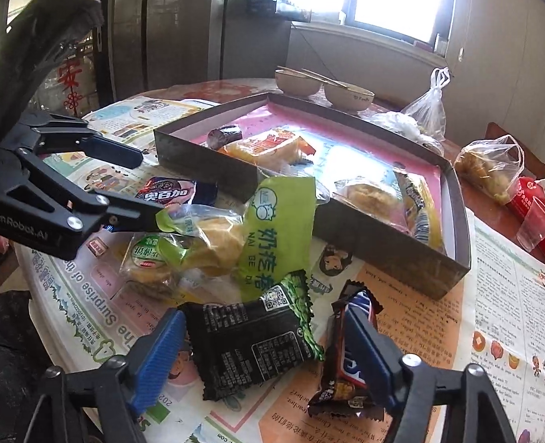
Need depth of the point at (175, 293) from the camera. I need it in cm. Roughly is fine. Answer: 12 cm.
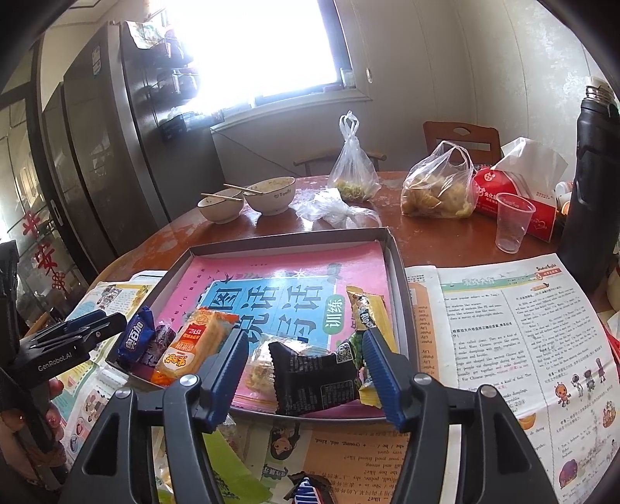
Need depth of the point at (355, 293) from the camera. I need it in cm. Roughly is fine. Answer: 21 cm.
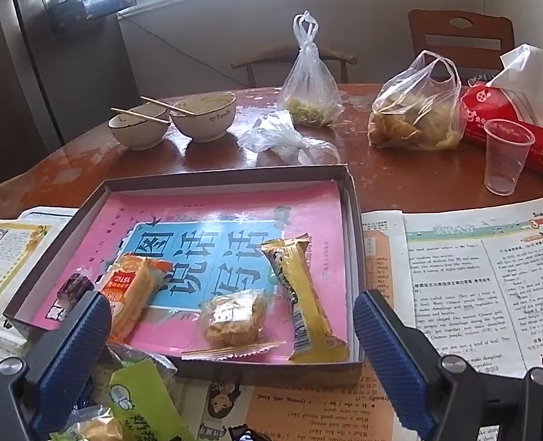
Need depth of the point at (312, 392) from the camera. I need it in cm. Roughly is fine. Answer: 21 cm.
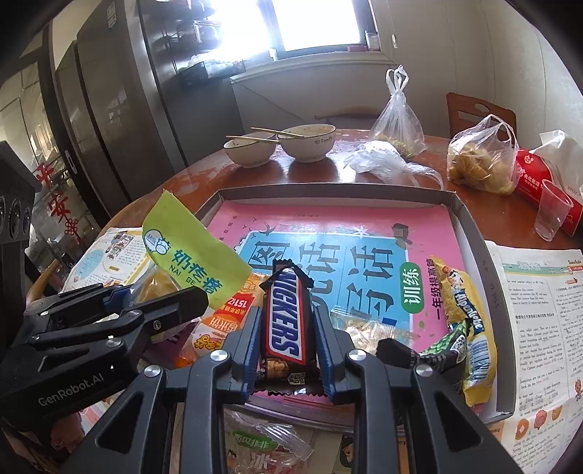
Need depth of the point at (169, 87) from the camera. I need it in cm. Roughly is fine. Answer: 62 cm.
